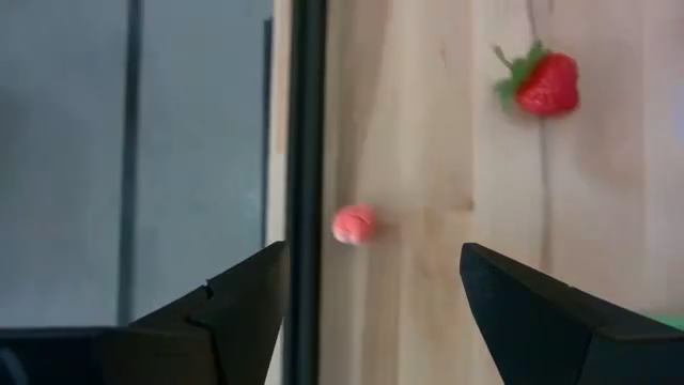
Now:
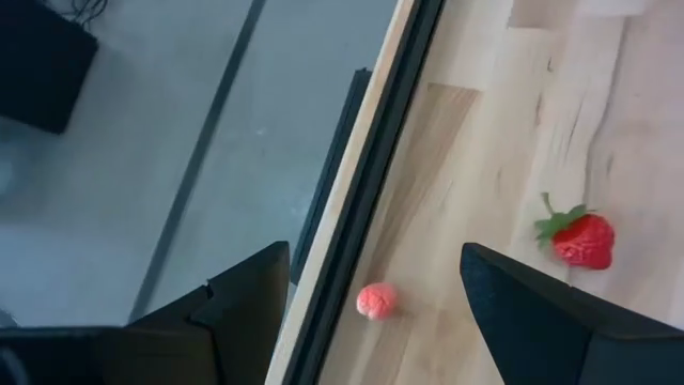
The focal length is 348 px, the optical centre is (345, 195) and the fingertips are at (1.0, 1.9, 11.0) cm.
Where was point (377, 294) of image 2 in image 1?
[353, 215]
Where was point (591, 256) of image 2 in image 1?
[559, 97]
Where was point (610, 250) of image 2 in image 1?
[576, 86]
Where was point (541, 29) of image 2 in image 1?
out of view
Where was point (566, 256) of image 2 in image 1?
[535, 105]
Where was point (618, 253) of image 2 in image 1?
[584, 87]
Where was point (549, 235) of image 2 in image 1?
[512, 92]
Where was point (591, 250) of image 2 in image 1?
[558, 91]
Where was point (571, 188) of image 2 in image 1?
[519, 38]
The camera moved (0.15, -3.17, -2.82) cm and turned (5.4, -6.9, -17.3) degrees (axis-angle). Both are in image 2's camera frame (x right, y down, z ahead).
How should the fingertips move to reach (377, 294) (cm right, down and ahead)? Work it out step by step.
Match in image 1: (353, 215)
Lens distortion: small
Corrected for the turn = (353, 215) rotated by (-5.4, 6.9, 17.3) degrees = (383, 256)
Shift in y = 256 − 294 = -38 px
Pixels from centre = 256 − 195 = 61 px
Depth = (focal length × move down − pixels from centre × move ahead) / shift = (348 × (-3.17) − 61 × (-2.82)) / (-38) = (-1103.16 − (-172.02)) / (-38) = -931.14 / (-38) = 24.5 cm
Right of the camera = (x − centre x) × depth / focal length = (377 − 345) × 24.5 / 348 = 2.3 cm
Down from the camera = (y − centre y) × depth / focal length = (294 − 195) × 24.5 / 348 = 7.0 cm
Offset = (right, down, depth) − fingertips = (2.3, 7.0, 24.5) − (1.0, 1.9, 11.0) = (1.3, 5.1, 13.5) cm
Is that point where the fingertips would close? no
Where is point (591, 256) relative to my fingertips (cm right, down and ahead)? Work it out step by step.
Match in image 1: (559, 97)
Lens distortion: small
Corrected for the turn = (559, 97) rotated by (-5.4, 6.9, 17.3) degrees = (634, 203)
Shift in y = 203 − 256 = -53 px
Pixels from centre = 203 − 195 = 8 px
Depth = (focal length × move down − pixels from centre × move ahead) / shift = (348 × (-3.17) − 8 × (-2.82)) / (-53) = (-1103.16 − (-22.56)) / (-53) = -1080.6 / (-53) = 20.4 cm
Right of the camera ≈ 14.7 cm
Down from the camera ≈ 3.6 cm
Offset = (right, down, depth) − fingertips = (14.7, 3.6, 20.4) − (1.0, 1.9, 11.0) = (13.7, 1.7, 9.4) cm
Is that point where the fingertips would close? no
